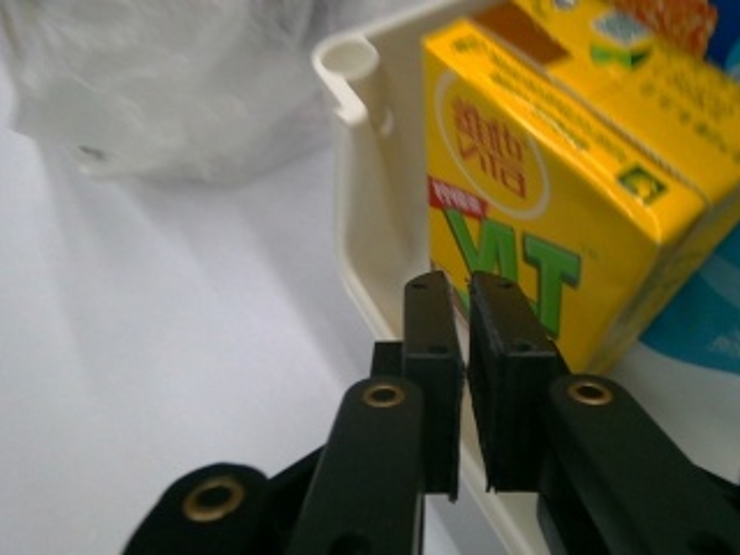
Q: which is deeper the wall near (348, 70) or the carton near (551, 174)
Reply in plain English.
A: Given the wall near (348, 70) and the carton near (551, 174), the farther one from the lens is the wall.
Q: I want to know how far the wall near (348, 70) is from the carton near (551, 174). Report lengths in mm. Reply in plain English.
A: The straight-line distance between the wall near (348, 70) and the carton near (551, 174) is 81 mm.
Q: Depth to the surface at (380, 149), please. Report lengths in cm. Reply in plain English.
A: Looking through the camera, the surface at (380, 149) is about 16.1 cm away.
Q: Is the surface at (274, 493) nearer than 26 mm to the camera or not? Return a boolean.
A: false
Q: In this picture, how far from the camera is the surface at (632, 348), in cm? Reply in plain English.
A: The surface at (632, 348) is at a depth of 17.3 cm.
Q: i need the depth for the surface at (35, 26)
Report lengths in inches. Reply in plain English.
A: The camera sees the surface at (35, 26) at a depth of 6.1 in.
